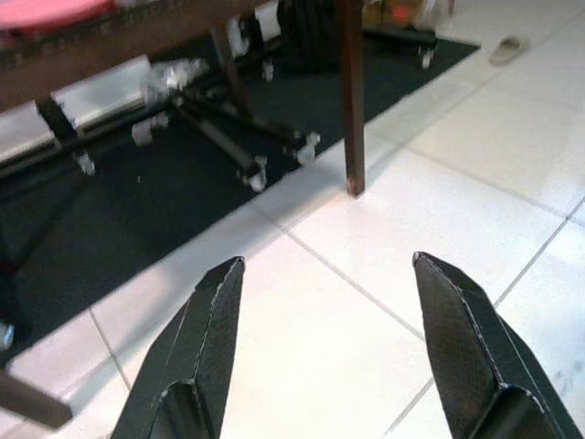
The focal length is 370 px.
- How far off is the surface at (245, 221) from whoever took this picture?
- 41.7 inches
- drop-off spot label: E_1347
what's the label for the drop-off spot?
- the drop-off spot is labelled E_1347.
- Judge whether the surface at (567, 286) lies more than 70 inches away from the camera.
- no
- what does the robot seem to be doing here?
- holding its gripper open, not grasping anything
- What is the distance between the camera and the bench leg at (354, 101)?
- 34.3 inches
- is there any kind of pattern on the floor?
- yeah, the pale floor has thin dark lines between big square tiles.
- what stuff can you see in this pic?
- gripper fingers, table legs, caster wheels, dark mat, tiled floor, a slipper-like object
